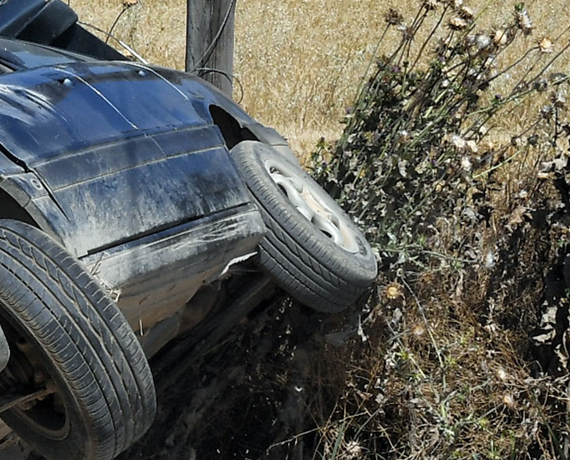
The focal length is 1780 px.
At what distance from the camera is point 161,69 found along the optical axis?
7.37m

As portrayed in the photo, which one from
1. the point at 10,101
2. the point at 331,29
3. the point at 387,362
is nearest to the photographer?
the point at 10,101

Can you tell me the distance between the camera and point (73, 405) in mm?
5232

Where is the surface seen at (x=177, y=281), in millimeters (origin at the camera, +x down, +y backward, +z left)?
(175, -6040, 363)

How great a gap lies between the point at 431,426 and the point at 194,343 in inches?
42.0

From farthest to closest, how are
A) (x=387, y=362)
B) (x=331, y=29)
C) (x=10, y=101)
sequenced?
(x=331, y=29)
(x=387, y=362)
(x=10, y=101)

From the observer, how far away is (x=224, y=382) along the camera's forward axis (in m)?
8.05

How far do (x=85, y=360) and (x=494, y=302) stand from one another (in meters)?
3.95

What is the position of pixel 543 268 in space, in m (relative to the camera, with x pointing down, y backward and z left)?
(0.19, -8.77, -1.27)

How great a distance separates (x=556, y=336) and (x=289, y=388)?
124 centimetres

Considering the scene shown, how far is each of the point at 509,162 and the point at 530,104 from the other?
21.0 ft

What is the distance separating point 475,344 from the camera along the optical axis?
26.9 ft

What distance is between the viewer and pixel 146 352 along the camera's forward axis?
22.0 feet

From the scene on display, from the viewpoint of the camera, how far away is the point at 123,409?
536cm

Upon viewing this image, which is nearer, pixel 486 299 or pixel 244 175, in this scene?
pixel 244 175

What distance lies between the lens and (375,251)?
25.8 feet

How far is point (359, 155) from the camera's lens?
8.23 metres

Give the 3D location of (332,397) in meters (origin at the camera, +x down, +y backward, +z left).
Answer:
(0.77, -8.16, -0.22)

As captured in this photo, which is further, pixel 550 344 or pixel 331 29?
pixel 331 29

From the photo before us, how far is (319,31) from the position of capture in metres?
22.0

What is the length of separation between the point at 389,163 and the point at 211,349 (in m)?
1.16

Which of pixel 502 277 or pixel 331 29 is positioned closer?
pixel 502 277

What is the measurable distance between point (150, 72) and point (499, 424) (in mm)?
2174
